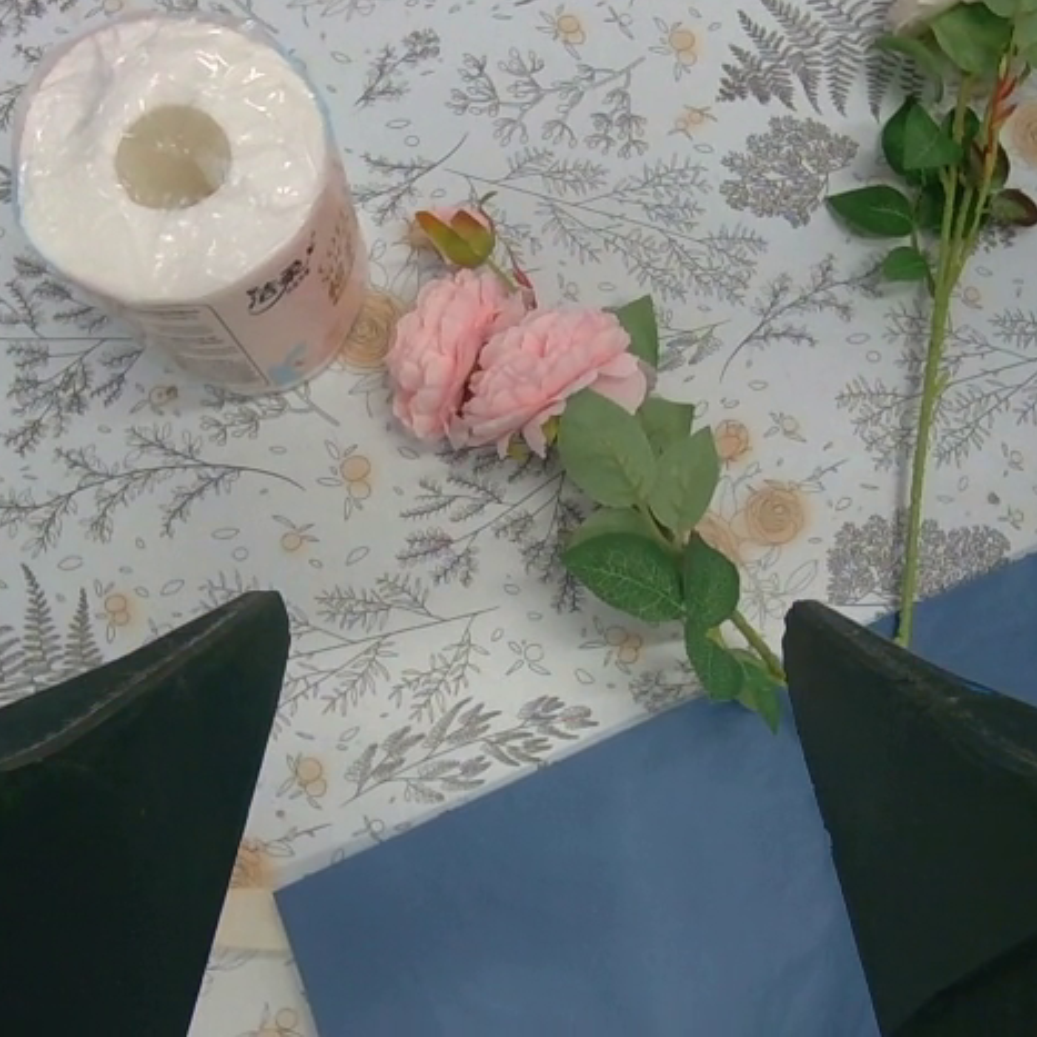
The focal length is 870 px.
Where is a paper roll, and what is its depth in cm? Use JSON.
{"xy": [180, 176], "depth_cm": 30.1}
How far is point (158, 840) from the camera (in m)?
0.10
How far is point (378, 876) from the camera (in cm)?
35.3
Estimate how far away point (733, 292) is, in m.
0.41
